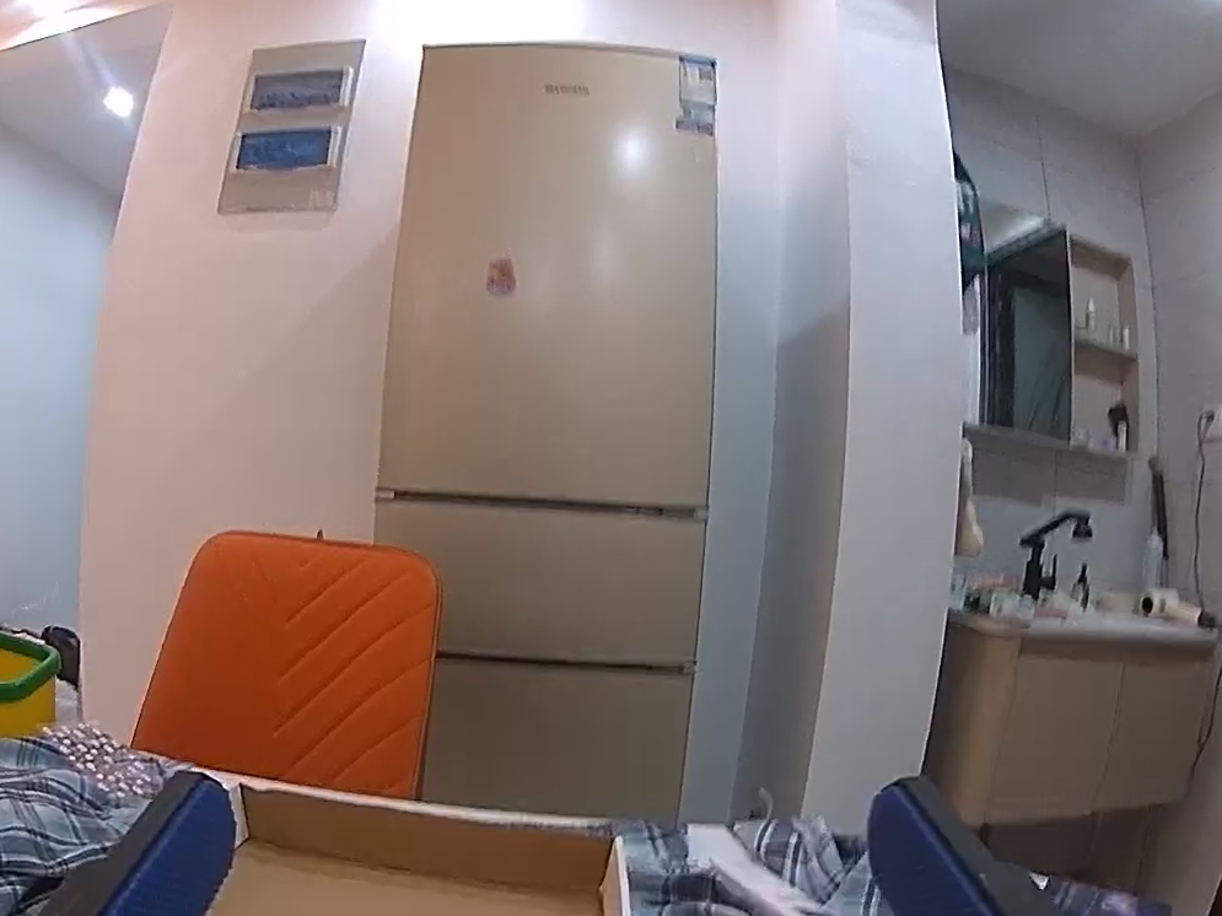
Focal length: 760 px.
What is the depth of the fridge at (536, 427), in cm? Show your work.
Actual size ≈ 51.8 cm
Edges: (382, 417), (710, 439)
Size in the image = √((710 − 382)² + (439 − 417)²) = 329 px
Distance from the camera = focal length × actual size / size in the image = 760 × 51.8 / 329 = 119.7 cm
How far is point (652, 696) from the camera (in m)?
1.19
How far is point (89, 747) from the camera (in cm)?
47.4
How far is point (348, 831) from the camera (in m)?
0.43
